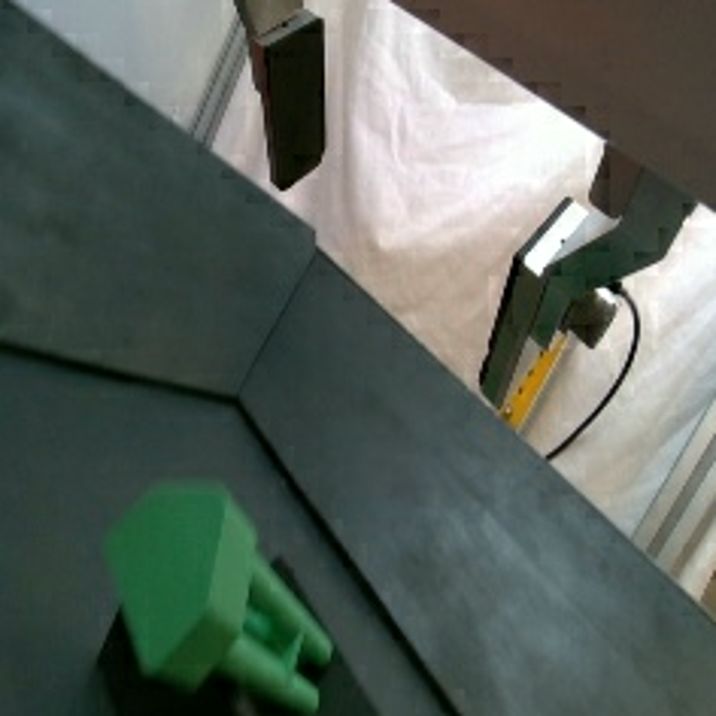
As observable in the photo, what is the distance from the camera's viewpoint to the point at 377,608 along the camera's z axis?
1.307ft

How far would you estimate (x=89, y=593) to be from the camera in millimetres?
246

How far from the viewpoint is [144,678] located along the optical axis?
205 millimetres

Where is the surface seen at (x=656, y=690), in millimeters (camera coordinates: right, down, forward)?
(226, 189, 357)

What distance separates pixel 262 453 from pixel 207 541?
0.341m

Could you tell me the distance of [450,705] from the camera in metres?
0.355

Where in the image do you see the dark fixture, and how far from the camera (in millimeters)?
(131,678), 208 millimeters

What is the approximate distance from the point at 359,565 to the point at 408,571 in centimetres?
4.2

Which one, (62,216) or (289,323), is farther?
(289,323)

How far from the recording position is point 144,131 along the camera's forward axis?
452mm

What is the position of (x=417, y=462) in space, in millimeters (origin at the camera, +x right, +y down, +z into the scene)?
(58, 77, 469)

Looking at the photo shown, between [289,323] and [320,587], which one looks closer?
[320,587]

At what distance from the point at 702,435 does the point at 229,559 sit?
488 mm

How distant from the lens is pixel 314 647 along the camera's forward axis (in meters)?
0.245

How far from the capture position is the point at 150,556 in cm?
14.5

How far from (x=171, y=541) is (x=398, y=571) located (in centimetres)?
29.4

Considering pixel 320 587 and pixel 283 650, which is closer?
pixel 283 650

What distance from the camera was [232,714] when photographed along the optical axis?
0.176 meters
